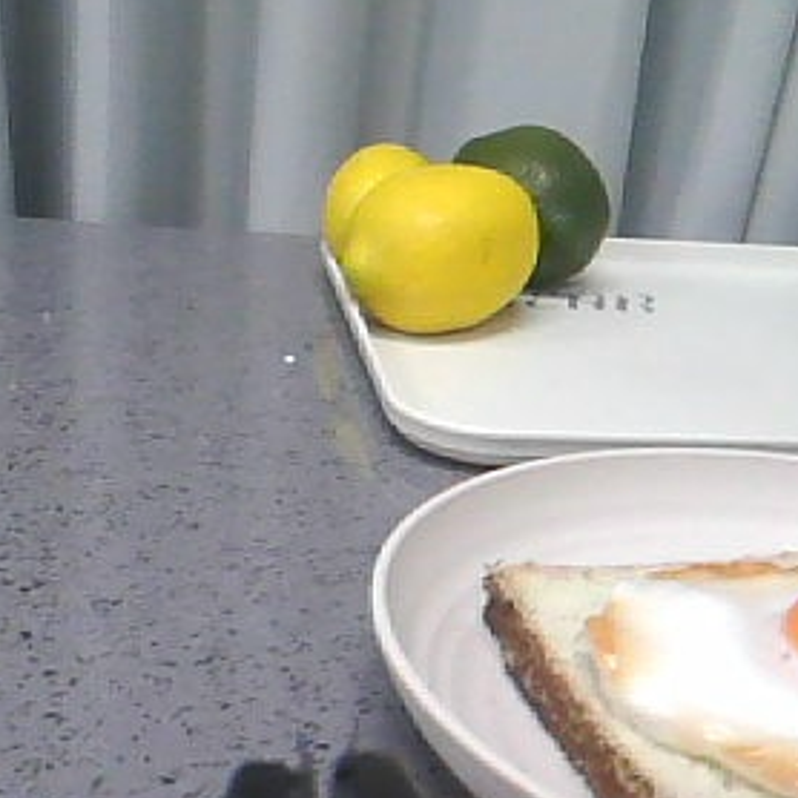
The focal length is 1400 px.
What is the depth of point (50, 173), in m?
0.71
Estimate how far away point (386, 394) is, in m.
0.44
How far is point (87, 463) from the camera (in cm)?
40.9
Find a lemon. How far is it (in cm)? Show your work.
Location: (437, 254)
Edges: (345, 248), (535, 248)
Size in the image = 535 - 345 = 190 px
Real size ≈ 7.3 cm
Depth = focal length × real size / size in the image = 1400 × 7.3 / 190 = 53.8 cm
